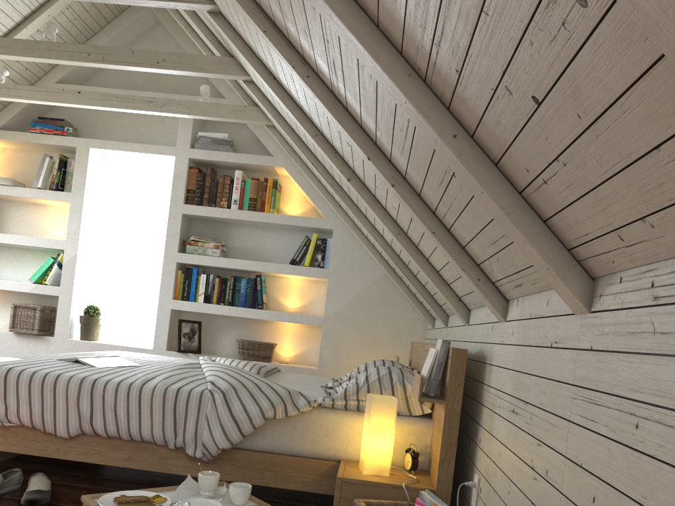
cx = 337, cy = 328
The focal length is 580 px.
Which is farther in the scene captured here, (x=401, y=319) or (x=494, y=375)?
(x=401, y=319)

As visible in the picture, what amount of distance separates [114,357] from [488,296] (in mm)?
1719

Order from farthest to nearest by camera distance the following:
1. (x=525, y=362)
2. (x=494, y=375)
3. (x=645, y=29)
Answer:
(x=494, y=375), (x=525, y=362), (x=645, y=29)

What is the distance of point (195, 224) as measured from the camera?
13.6 feet

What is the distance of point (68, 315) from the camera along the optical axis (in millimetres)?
3976

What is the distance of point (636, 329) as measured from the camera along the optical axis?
77cm

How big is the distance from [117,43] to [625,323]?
14.1ft

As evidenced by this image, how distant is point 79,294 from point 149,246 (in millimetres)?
611

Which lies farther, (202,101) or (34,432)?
(202,101)

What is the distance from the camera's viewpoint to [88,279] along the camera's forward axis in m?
4.16

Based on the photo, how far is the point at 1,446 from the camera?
2.12 meters

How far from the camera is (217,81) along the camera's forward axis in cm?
393

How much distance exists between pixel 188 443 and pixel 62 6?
10.1ft

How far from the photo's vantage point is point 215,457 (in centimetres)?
197

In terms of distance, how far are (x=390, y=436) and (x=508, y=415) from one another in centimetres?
53

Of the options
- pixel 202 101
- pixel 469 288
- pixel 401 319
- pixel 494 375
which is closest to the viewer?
pixel 494 375

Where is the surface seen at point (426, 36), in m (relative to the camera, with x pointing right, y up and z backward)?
(0.13, 0.42, -0.84)

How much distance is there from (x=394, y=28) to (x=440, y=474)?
4.16 feet

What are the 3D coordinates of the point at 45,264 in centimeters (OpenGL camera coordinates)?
(-203, 44, -403)

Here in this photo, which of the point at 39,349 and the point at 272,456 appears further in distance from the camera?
the point at 39,349

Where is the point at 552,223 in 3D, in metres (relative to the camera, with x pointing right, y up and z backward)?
(0.34, 0.17, -0.93)

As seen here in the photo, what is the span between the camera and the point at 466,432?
1.94 m

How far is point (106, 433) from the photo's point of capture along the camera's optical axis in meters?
2.04
